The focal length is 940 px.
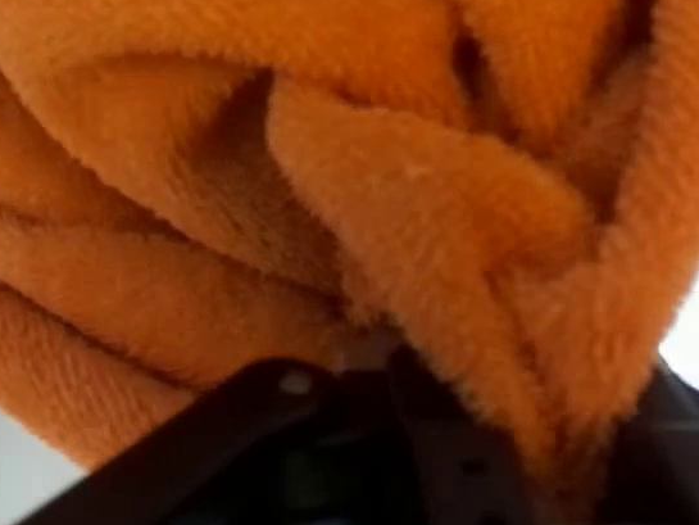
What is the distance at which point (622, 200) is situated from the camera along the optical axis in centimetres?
12.3

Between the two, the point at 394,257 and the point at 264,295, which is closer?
the point at 394,257

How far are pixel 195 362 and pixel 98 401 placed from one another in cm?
1.7

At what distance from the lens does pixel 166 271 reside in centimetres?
14.4

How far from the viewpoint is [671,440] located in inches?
4.17

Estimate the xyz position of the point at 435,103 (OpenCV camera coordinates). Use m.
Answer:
(0.012, -0.023, 0.133)

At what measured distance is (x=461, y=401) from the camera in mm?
119

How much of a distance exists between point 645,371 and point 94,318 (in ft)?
0.269

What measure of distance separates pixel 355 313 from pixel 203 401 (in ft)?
0.095

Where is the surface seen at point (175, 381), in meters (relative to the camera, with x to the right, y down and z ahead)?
(-0.028, 0.019, 0.148)

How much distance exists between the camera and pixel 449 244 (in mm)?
118

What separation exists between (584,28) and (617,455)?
2.21 inches

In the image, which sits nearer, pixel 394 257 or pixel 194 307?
pixel 394 257

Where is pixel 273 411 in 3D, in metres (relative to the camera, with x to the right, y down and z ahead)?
(-0.009, 0.018, 0.114)

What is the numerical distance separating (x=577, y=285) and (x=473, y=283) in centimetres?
1.3

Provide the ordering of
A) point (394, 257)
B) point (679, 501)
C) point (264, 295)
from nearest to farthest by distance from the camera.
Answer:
point (679, 501) < point (394, 257) < point (264, 295)

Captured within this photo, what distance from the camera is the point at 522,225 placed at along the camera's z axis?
12.1cm

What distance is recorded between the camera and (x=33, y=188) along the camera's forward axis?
147 mm

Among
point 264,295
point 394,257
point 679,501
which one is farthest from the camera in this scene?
point 264,295

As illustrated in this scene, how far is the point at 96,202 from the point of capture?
14.7 centimetres

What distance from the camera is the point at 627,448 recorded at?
11.0 cm

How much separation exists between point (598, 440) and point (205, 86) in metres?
0.070
